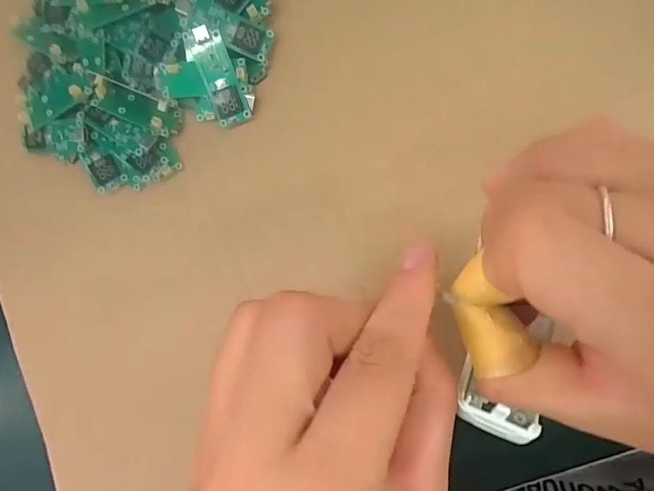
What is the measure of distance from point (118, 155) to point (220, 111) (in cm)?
6.5

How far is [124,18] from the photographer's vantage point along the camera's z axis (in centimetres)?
25.8

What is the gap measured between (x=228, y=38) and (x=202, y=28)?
0.56 inches

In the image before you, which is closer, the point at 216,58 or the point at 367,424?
the point at 367,424

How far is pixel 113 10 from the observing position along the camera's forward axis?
25.5 cm

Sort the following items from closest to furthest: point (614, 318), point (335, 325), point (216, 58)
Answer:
point (614, 318) < point (335, 325) < point (216, 58)

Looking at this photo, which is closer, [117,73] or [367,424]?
[367,424]

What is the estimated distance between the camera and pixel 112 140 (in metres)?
0.254

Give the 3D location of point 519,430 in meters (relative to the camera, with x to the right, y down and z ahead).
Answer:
(0.056, 0.054, 0.128)

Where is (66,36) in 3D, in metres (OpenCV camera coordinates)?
(-0.162, -0.130, 0.273)

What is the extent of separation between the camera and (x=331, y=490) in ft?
0.305

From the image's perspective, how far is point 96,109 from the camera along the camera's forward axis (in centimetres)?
25.5

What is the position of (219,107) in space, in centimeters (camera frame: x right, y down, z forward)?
(-6.0, -7.7, 24.5)

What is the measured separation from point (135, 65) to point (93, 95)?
0.030m

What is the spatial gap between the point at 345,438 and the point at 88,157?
0.237 metres

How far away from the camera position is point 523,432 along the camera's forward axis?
128mm

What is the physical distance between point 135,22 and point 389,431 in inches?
10.42

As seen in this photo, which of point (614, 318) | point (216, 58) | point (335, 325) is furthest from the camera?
point (216, 58)

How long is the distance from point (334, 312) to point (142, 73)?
0.215 meters

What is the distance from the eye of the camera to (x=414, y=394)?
0.404 feet

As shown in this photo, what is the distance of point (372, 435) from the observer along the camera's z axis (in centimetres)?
10.1

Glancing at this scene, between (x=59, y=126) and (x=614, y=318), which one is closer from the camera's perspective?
(x=614, y=318)

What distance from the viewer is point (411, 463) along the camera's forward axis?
117 millimetres
